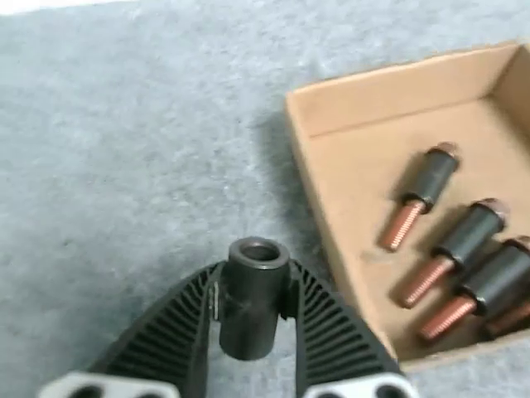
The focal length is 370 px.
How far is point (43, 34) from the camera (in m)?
0.34
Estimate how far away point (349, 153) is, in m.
0.24
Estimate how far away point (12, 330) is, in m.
0.19
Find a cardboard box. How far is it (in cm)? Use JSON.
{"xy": [363, 126], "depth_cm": 24.7}
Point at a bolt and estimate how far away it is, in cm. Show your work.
Pixel: (420, 196)
Edges: (407, 189), (433, 205)
Size in pixels = sqrt((433 - 407)**2 + (205 - 189)**2) = 31 px
Actual size ~ 1.6 cm
Distance from the camera = focal length * actual size / size in pixels = 370 * 1.6 / 31 = 19.1 cm
